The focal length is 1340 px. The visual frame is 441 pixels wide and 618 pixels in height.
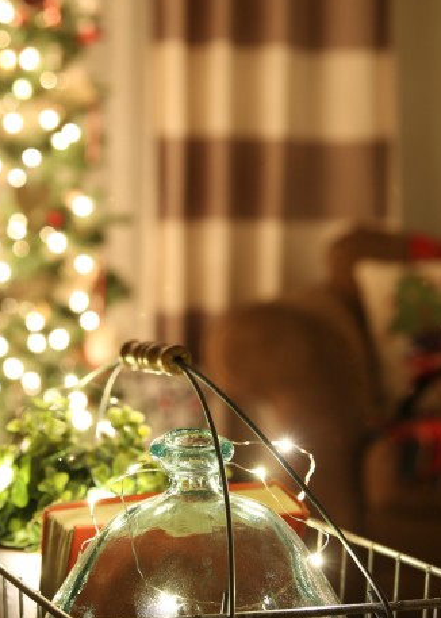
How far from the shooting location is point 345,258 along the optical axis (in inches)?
138

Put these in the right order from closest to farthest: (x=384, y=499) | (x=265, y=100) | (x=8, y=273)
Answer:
(x=384, y=499) → (x=8, y=273) → (x=265, y=100)

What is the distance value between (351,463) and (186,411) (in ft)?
2.94

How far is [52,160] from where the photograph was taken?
3.28m

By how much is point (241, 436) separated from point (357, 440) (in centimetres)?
88

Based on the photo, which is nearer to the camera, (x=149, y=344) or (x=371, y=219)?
(x=149, y=344)

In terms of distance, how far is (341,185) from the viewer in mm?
3910

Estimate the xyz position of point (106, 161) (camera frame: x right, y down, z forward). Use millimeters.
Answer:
(-326, -421, 3832)

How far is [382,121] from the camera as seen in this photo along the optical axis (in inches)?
155

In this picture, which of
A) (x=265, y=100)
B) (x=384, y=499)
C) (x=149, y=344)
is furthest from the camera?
(x=265, y=100)

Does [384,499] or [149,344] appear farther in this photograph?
[384,499]

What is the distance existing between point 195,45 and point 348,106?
1.56ft

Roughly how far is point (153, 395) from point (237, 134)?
2.59 ft

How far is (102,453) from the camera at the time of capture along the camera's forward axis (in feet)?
3.80

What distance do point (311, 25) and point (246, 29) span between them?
0.21 meters

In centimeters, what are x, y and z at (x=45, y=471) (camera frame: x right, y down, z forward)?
(-15, 14, 113)

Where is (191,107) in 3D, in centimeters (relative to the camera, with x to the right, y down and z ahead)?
(-8, -57, 382)

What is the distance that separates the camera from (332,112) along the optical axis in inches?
154

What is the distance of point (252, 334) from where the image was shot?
2936 millimetres

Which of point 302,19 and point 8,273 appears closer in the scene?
point 8,273

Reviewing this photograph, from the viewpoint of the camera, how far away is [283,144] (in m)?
3.83

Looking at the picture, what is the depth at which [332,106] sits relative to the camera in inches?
154

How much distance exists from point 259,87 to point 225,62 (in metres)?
0.14
